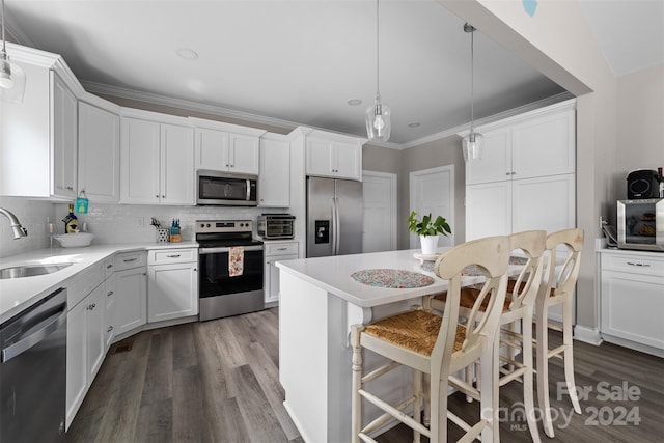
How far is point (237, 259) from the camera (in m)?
3.268
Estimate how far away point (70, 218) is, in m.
2.840
